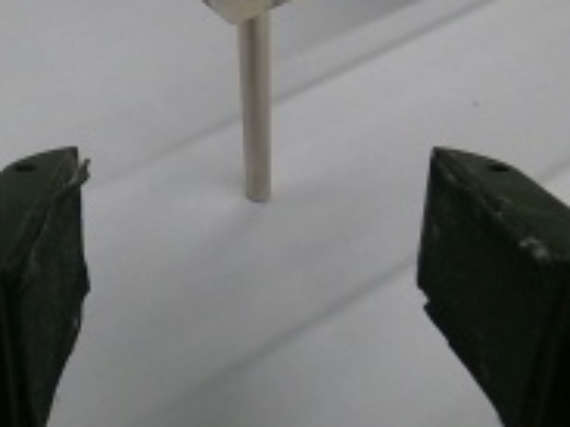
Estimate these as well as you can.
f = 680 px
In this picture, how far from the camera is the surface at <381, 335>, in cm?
15.1 centimeters

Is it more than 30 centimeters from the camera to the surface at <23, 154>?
no

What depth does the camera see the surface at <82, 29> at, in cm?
18.6 centimeters

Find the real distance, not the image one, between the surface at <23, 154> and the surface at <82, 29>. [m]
0.045 meters

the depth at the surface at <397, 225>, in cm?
16.7 centimeters

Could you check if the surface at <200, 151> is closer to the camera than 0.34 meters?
yes

